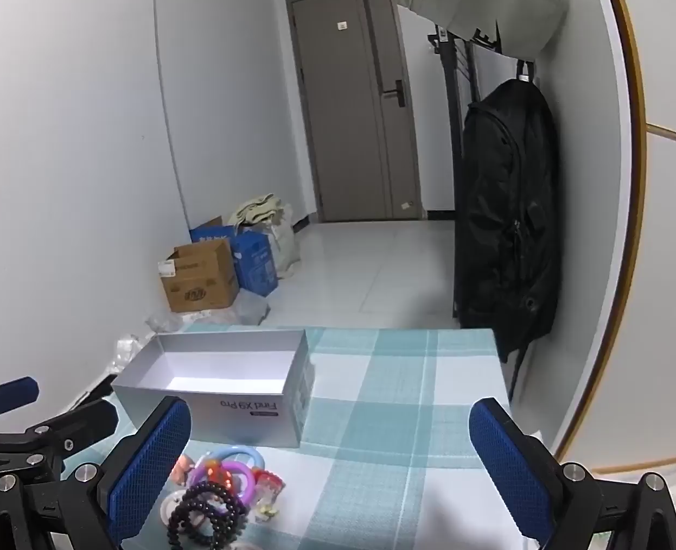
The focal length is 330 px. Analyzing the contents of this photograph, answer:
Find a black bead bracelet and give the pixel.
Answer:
[206, 523]

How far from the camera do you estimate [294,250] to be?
183.4 cm

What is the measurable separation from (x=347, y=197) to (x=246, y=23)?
1580 millimetres

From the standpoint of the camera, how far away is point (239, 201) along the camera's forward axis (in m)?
1.807

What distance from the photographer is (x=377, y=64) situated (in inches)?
84.15

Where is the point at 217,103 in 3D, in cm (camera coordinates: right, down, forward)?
(-63.5, -93.2, 154.9)

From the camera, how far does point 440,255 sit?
178.7cm

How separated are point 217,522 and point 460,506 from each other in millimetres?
165

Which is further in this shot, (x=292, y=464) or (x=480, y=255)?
(x=480, y=255)

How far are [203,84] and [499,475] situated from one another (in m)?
1.841

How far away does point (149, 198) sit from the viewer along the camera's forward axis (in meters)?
1.166

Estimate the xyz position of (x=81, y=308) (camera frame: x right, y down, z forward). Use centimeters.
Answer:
(-85.6, 9.3, 87.0)

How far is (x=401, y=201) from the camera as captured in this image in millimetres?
2527

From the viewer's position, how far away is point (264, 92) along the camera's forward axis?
200.6 cm

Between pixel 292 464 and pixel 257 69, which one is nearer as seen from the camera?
pixel 292 464

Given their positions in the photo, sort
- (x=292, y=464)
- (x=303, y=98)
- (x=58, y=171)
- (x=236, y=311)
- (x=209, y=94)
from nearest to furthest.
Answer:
(x=292, y=464), (x=58, y=171), (x=236, y=311), (x=209, y=94), (x=303, y=98)

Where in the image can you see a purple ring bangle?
(225,474)

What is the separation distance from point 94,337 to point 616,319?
1.335m

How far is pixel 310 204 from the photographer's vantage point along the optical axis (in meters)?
2.729
